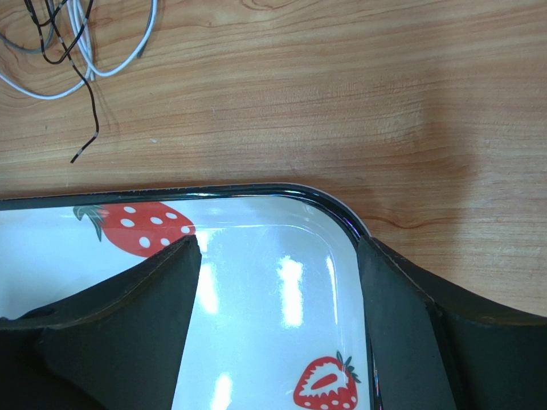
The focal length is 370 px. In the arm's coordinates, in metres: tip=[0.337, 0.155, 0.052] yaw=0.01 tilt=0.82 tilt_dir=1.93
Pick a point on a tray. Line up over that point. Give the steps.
Tray: pixel (278, 282)
Where the gripper would land: (299, 231)
Gap right in the picture: about -0.012 m
Gap up in the picture: about -0.028 m
Picture right, in the arm's axes = (cos(yaw), sin(yaw)) = (cos(0.01), sin(0.01)) = (1.000, 0.010)
Picture up, in the arm's axes = (-sin(yaw), cos(yaw)) = (-0.010, 1.000)
Move = gap right * picture right + gap up * picture up = -0.012 * (1.000, 0.010) + (-0.028) * (-0.010, 1.000) = (-0.012, -0.028) m
Goal = tip + move = (0.337, 0.155) + (-0.012, -0.028) = (0.325, 0.127) m
Length of the move = sqrt((-0.012)^2 + (-0.028)^2) = 0.030 m
Lined up to begin with (within 0.02 m)? 0.030 >= 0.02, so no
